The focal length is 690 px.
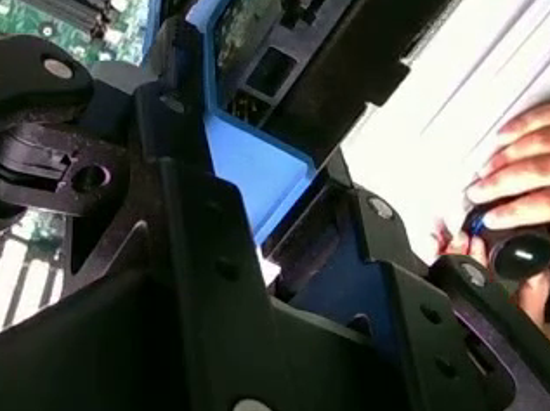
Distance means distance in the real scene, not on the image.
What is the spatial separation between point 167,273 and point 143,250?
1.2 centimetres

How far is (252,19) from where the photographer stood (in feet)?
0.454

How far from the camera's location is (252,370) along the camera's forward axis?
0.074m

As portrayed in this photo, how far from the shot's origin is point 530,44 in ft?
1.508

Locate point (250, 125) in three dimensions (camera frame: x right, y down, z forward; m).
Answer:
(-0.005, -0.016, 0.135)

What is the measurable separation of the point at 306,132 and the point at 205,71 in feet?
0.079

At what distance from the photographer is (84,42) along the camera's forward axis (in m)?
0.408

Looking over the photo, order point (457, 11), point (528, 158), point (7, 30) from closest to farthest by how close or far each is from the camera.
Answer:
1. point (7, 30)
2. point (457, 11)
3. point (528, 158)

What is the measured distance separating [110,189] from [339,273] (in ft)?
0.136

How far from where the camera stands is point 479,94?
479 mm

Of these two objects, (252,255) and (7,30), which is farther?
(7,30)

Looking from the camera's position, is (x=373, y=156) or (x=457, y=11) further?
(x=373, y=156)

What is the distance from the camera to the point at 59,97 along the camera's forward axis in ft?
0.327

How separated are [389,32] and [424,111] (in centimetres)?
36.6

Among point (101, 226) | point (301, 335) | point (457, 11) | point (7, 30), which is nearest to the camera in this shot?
point (301, 335)

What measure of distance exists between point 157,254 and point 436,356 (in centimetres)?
3.9

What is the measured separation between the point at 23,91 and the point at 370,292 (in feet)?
0.196

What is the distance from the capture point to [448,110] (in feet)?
1.585

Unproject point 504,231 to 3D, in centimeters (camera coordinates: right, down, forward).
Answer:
(15.7, 1.7, 49.9)

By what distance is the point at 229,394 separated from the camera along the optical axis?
0.228 feet

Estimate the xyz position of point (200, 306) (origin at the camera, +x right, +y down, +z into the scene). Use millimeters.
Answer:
(-8, 11, 77)

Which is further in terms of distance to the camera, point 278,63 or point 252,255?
point 278,63

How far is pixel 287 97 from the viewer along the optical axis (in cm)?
13.5
